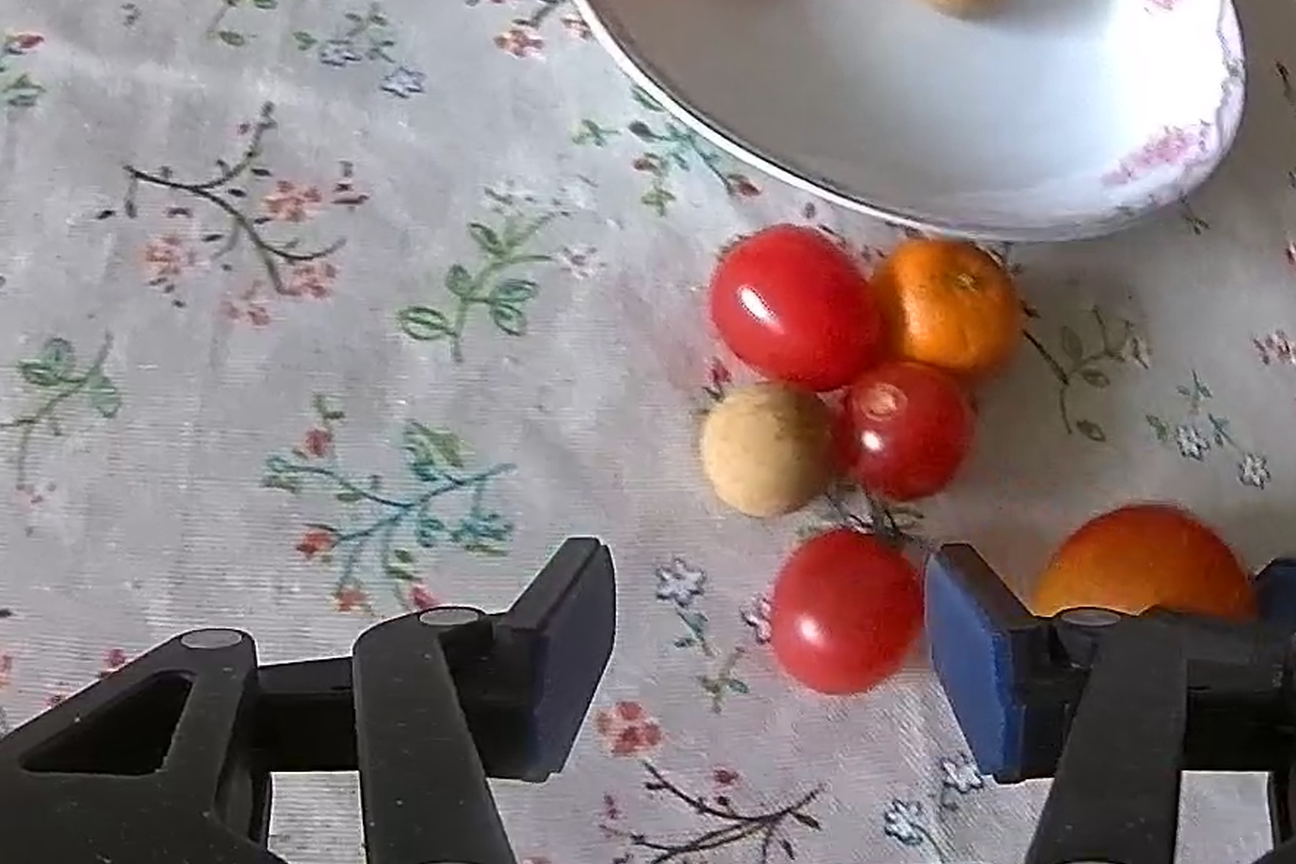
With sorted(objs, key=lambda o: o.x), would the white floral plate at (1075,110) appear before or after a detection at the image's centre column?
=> after
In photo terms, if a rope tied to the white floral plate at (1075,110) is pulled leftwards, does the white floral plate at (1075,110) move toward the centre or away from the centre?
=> toward the centre
